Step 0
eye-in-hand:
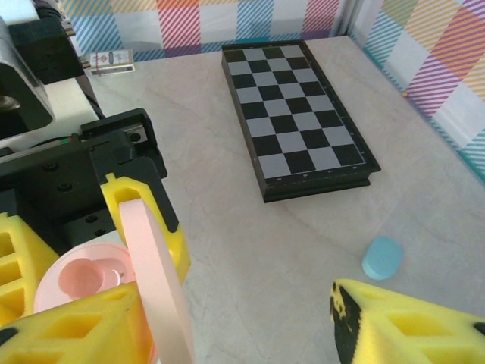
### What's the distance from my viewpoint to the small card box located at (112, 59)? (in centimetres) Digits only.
60.3

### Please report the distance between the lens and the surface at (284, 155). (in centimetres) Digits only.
45.3

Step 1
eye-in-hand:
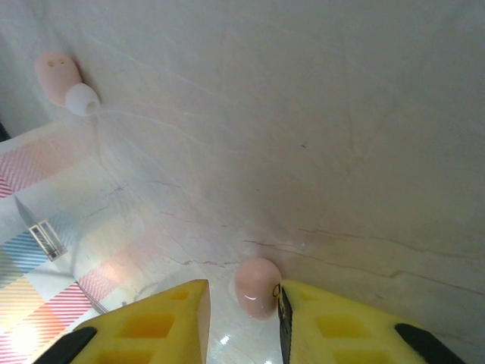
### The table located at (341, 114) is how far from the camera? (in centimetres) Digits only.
5.7

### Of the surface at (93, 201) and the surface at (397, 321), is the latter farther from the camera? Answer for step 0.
no

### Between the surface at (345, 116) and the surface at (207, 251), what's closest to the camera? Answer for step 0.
surface at (207, 251)

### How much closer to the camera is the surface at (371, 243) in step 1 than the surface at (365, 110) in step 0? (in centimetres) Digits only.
51.6

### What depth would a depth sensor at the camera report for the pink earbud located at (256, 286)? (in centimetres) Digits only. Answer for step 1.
9.2

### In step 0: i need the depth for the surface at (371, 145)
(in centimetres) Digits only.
53.1

